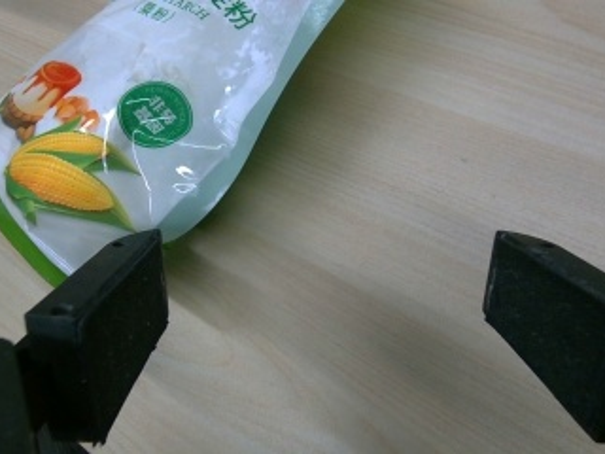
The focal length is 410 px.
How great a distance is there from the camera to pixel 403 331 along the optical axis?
0.485 ft

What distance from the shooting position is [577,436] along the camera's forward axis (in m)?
0.128

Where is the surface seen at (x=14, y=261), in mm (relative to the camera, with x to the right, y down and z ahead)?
(-142, 17, 197)

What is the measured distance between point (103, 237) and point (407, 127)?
0.122m

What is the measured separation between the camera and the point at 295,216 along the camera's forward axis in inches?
6.66

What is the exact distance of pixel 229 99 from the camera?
0.480ft

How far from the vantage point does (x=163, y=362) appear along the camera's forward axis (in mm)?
165

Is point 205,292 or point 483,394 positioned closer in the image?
point 483,394

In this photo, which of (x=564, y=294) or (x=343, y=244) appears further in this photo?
(x=343, y=244)

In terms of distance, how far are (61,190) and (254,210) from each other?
0.073 m

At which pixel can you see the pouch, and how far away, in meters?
[137, 104], 0.139 meters

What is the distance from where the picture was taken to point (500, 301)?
3.70 inches

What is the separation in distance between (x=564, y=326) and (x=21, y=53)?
29.6 cm

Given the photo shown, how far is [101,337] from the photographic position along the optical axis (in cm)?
6.7

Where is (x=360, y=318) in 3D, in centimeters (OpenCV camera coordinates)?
(2.1, 3.4, 15.2)

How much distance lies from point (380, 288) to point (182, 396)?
88mm

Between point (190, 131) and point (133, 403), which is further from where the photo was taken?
point (133, 403)

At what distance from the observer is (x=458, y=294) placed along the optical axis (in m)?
0.147
